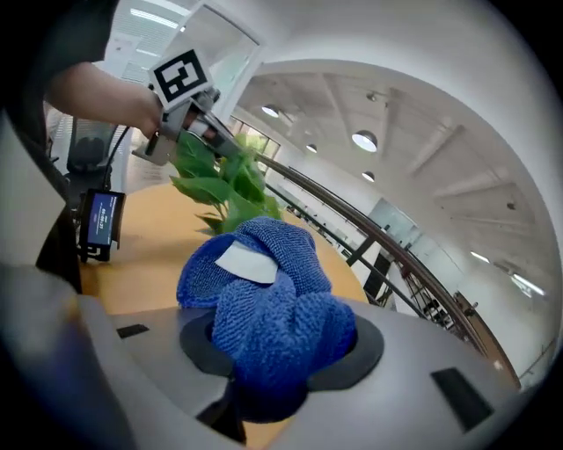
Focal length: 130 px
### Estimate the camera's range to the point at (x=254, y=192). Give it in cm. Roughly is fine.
approximately 20 cm

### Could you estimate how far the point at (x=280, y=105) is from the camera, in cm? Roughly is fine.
approximately 376 cm

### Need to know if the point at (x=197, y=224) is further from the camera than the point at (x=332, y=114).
nope

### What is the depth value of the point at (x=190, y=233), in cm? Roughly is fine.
approximately 32 cm

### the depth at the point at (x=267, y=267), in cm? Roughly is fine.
approximately 8 cm

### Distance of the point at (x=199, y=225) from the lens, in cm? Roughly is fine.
approximately 36 cm

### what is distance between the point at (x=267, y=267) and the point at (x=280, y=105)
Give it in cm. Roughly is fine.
approximately 568 cm

